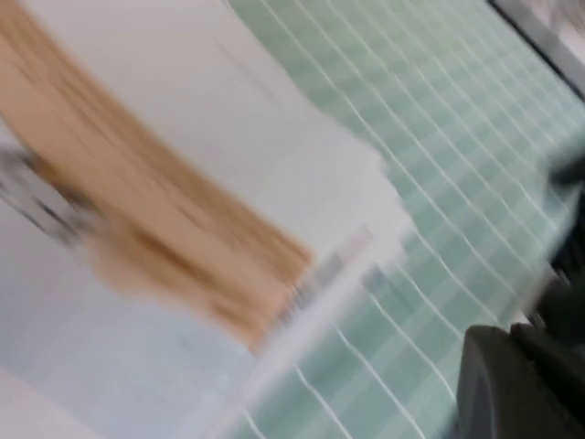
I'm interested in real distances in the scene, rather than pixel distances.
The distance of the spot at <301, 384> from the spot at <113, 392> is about 123 mm.
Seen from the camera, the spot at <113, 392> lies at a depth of 294 mm.
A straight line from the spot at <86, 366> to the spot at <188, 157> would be 129 mm long.
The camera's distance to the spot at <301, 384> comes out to 365 mm.
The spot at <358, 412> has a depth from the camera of 376 mm.
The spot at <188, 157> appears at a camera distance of 333 mm.
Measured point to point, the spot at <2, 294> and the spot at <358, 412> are 231 mm apart.
